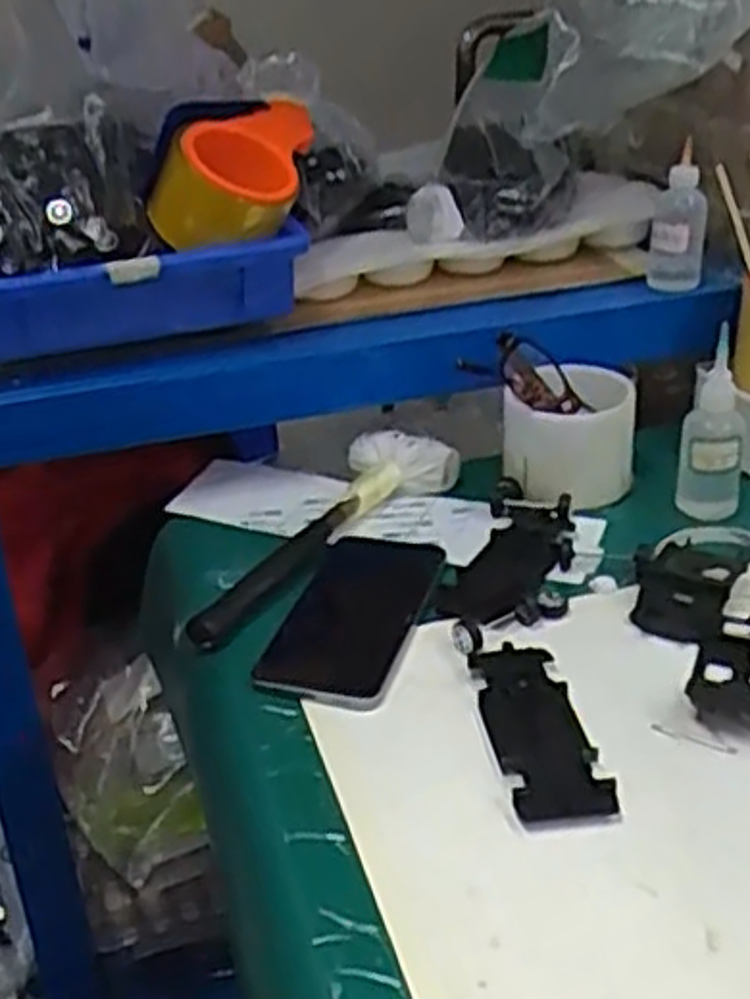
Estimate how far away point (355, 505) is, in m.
0.714
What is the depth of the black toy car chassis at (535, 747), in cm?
56.7
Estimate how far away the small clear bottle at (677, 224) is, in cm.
82.2
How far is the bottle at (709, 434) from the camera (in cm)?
73.0
